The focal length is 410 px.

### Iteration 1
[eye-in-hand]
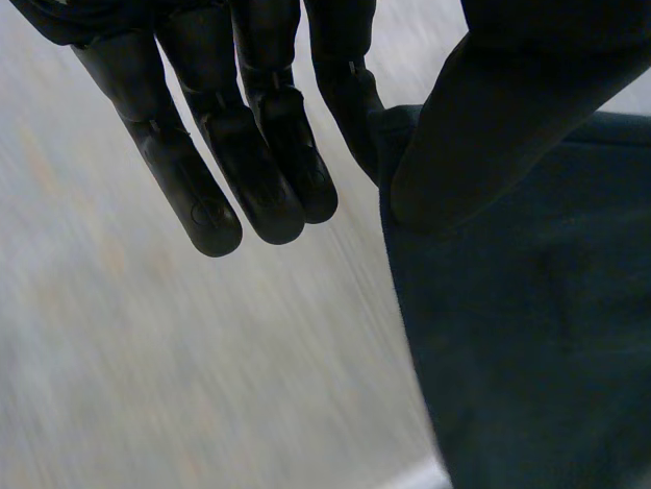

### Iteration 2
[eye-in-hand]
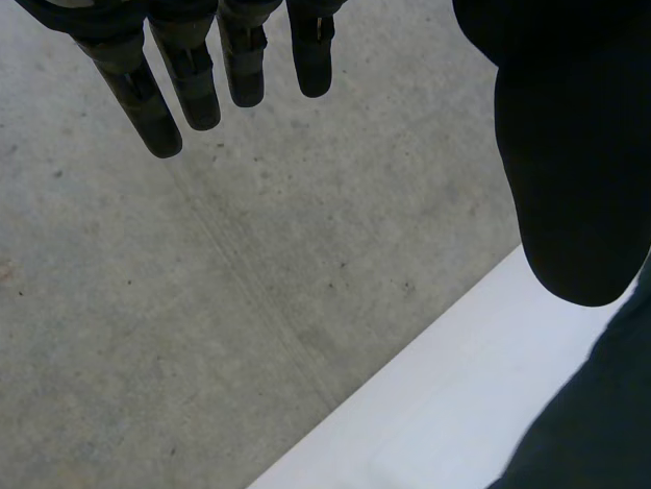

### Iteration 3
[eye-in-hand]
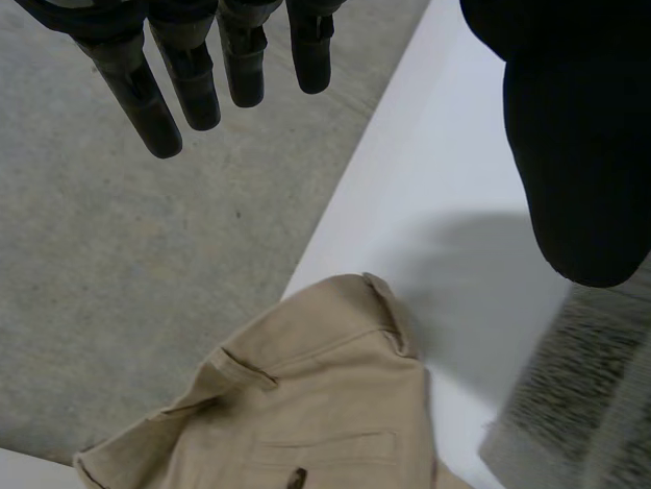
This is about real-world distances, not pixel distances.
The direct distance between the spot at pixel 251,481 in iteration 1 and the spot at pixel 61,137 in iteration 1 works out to 0.530 meters.
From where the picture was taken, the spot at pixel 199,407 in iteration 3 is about 0.310 meters away.
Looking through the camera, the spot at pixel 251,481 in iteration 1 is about 0.517 meters away.
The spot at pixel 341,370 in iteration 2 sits 0.623 meters from the camera.
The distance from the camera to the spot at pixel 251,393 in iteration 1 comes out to 0.539 meters.
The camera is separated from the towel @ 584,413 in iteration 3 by 0.129 meters.
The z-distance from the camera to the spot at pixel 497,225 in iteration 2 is 0.776 meters.
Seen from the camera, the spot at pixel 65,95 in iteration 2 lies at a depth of 0.562 meters.
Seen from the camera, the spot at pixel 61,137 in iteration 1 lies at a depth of 0.564 meters.
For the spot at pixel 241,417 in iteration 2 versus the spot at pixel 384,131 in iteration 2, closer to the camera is the spot at pixel 241,417 in iteration 2.
